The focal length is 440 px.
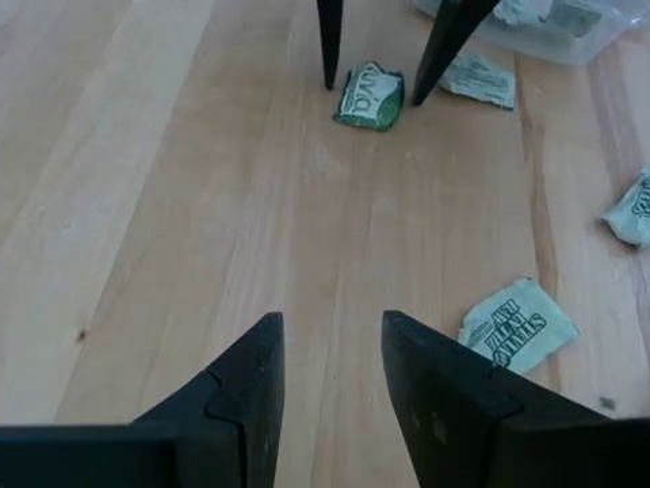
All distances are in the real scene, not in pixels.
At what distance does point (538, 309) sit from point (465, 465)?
146 mm

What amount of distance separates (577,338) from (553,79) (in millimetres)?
163

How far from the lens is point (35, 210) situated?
0.583ft

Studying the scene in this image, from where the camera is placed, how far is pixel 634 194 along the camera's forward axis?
235 millimetres

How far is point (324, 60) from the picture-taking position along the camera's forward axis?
0.226 meters

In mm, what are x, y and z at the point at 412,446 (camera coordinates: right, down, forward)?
(17, 41, 89)

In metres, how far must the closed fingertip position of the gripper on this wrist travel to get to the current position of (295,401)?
0.068

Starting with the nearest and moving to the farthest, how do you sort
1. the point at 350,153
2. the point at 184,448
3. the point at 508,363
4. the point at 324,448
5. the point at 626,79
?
the point at 184,448 → the point at 324,448 → the point at 508,363 → the point at 350,153 → the point at 626,79

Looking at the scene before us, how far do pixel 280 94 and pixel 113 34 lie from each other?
0.099m

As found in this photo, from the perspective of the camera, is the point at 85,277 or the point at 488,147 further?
the point at 488,147

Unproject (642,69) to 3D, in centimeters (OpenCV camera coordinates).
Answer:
(20.0, -11.0, 29.4)

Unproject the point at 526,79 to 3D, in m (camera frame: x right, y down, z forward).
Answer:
(0.119, -0.098, 0.272)

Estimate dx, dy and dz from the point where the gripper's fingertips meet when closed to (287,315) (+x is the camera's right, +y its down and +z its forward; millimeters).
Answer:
(-17, 9, 68)

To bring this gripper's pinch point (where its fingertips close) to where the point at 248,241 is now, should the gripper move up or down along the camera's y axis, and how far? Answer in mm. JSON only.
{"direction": "up", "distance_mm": 21}

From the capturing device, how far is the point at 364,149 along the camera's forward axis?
0.225m

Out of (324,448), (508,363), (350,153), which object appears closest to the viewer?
(324,448)

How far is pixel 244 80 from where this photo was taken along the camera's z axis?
0.762 feet

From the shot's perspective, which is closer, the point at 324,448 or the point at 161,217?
the point at 324,448

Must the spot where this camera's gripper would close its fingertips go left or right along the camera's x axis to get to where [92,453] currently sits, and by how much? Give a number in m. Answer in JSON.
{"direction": "left", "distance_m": 0.020}

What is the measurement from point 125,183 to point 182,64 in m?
0.080

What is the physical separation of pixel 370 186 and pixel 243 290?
8.1 cm

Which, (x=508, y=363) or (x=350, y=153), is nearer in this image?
(x=508, y=363)

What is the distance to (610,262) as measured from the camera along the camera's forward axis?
0.219 m

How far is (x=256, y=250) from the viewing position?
18.9 centimetres

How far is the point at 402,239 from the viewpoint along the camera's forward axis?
0.205m

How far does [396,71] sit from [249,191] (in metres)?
0.120

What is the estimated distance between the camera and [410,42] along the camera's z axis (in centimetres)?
27.0
